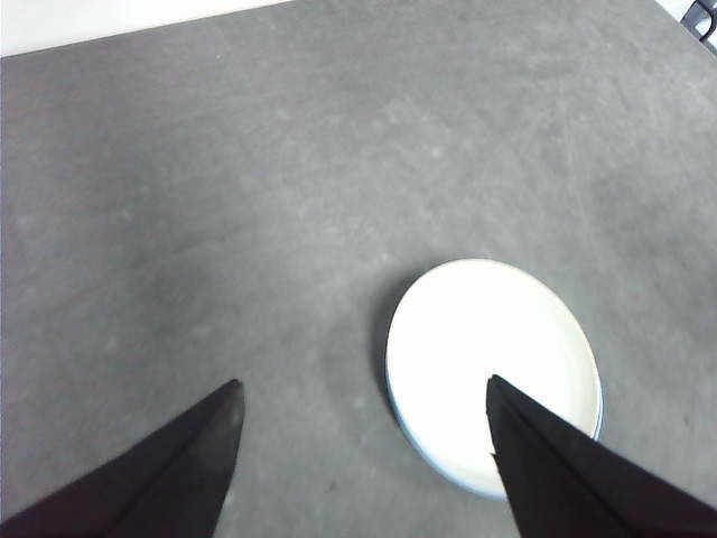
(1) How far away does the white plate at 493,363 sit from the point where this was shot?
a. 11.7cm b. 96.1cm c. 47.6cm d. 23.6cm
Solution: c
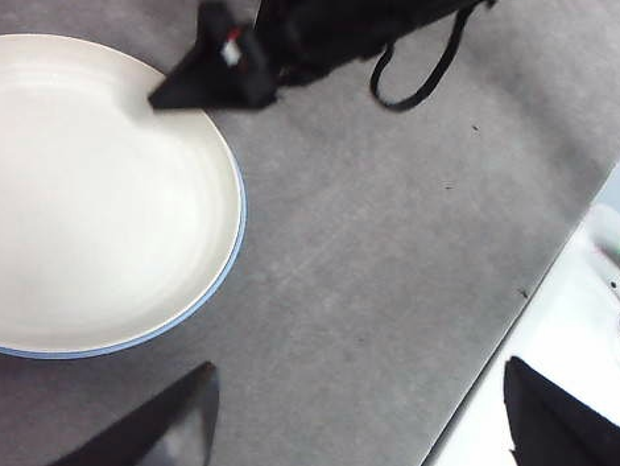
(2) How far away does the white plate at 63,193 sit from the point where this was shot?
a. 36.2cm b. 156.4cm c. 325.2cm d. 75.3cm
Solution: a
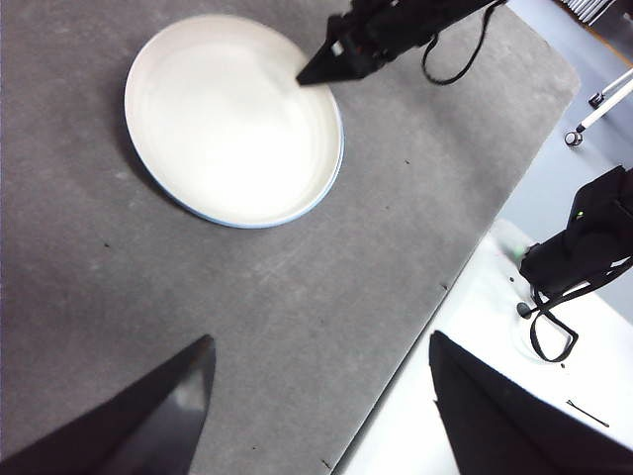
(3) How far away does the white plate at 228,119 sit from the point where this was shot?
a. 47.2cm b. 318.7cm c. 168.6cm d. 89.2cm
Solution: a
